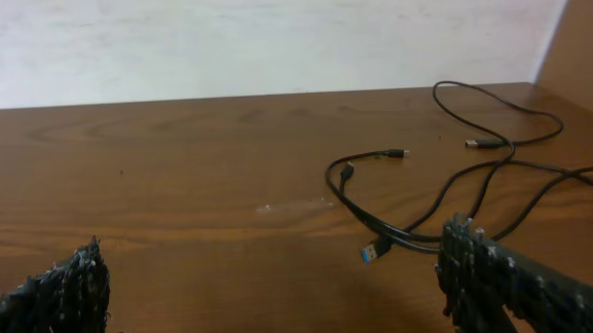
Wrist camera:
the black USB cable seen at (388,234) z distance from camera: 315 millimeters
